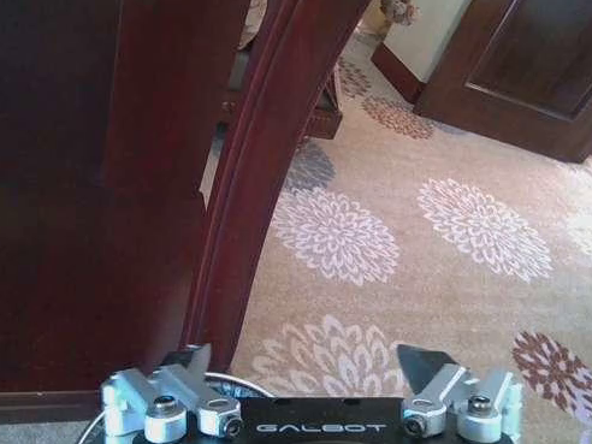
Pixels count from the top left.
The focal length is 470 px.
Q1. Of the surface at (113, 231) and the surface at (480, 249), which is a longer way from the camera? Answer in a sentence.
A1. Between the surface at (113, 231) and the surface at (480, 249), the greater distance from the camera belongs to the surface at (480, 249).

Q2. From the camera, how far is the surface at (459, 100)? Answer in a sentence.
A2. From the lens, the surface at (459, 100) is about 189 centimetres away.

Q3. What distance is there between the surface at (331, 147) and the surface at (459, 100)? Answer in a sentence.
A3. The straight-line distance between the surface at (331, 147) and the surface at (459, 100) is 75 centimetres.

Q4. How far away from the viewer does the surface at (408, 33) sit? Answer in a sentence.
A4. Looking through the camera, the surface at (408, 33) is about 206 centimetres away.

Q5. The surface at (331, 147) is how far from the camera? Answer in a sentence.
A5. The scene depth at the surface at (331, 147) is 143 centimetres.

